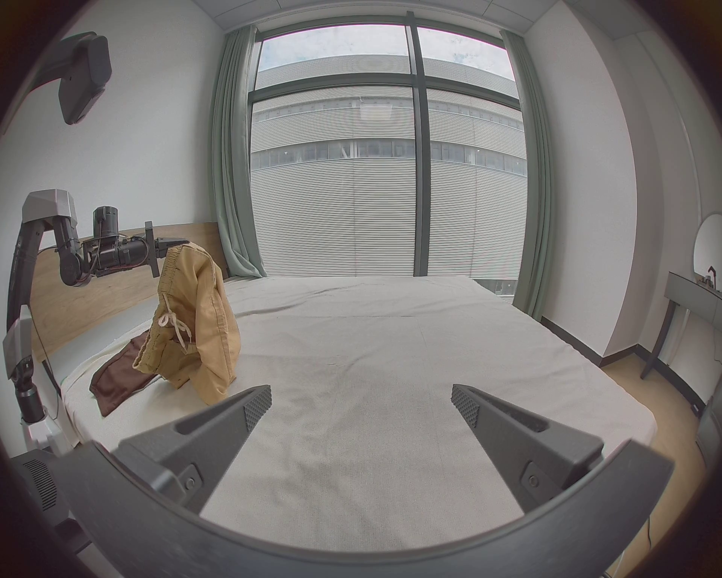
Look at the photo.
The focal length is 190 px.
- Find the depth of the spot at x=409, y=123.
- 123.6cm from the camera.
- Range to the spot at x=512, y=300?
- Roughly 150.4cm.
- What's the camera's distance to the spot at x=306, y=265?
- Roughly 152.7cm.
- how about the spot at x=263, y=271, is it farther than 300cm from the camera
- No
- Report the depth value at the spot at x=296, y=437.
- Maybe 30.4cm.
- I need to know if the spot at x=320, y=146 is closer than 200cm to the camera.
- Yes
